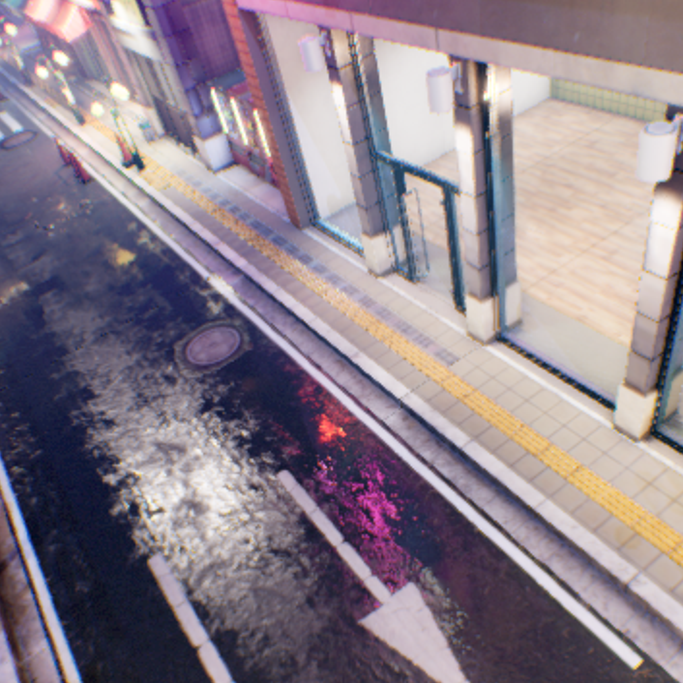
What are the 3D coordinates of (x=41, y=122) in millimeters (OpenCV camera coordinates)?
(-11167, -7957, 24935)

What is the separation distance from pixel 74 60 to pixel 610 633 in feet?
93.4

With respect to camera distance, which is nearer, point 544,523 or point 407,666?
point 407,666

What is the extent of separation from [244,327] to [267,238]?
9.22ft

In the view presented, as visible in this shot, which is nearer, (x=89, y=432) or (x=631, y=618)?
(x=631, y=618)

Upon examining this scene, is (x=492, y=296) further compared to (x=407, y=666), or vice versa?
(x=492, y=296)

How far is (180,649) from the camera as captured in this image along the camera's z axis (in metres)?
7.29

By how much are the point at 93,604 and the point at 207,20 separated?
13460 millimetres

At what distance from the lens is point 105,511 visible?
9.30 m

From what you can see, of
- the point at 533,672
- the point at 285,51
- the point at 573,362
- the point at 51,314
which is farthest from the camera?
the point at 51,314

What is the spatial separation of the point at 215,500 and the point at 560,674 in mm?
5221

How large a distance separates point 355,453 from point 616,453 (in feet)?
11.9

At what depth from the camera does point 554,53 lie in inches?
247

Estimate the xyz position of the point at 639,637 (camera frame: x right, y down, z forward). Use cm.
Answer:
(322, 320, 620)

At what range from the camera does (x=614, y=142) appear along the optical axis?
555 inches

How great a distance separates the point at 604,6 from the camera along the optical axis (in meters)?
5.62

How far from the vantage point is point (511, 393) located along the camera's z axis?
9048mm

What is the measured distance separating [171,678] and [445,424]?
4.89 metres

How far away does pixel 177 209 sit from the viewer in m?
16.2

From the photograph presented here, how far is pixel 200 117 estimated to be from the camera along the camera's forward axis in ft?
54.3

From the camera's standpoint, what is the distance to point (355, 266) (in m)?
12.6

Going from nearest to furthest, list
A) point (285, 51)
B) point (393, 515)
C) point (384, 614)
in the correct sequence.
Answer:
point (384, 614) < point (393, 515) < point (285, 51)

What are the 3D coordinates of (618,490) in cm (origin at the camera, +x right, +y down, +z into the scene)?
(346, 188, 741)
